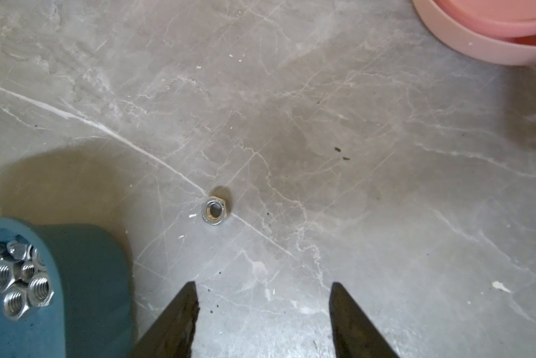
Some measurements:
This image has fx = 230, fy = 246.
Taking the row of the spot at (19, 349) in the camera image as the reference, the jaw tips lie above it.
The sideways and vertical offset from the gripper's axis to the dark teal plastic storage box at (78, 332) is 101 mm to the left and 50 mm down.
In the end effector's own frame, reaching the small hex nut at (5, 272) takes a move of 213 mm to the left, 77 mm down and 72 mm forward.
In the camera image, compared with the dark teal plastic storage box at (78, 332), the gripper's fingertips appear higher.
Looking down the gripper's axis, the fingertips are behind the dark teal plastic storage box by 13 mm.
